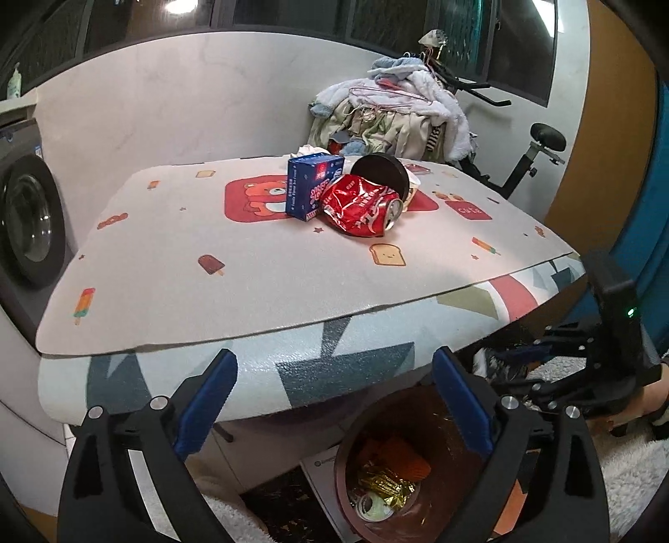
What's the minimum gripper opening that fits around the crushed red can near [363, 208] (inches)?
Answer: Around 4.0 inches, I'd say.
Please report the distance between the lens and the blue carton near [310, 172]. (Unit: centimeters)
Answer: Somewhere near 29.8 centimeters.
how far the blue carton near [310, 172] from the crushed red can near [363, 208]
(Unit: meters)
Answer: 0.080 meters
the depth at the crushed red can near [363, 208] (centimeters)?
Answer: Looks like 31.1 centimeters.
